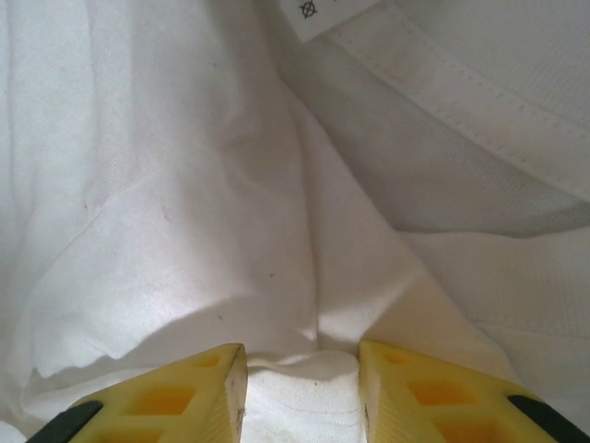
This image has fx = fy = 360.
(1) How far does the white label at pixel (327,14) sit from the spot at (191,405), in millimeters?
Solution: About 79 millimeters.
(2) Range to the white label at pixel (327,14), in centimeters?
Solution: It's 7.2 centimeters away.
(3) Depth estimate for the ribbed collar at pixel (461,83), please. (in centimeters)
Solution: Around 6.8 centimeters.
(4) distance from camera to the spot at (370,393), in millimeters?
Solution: 81 millimeters or so.
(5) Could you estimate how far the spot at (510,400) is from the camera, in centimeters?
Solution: Looks like 6.1 centimeters.
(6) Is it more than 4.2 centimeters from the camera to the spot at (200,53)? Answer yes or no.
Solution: Yes.
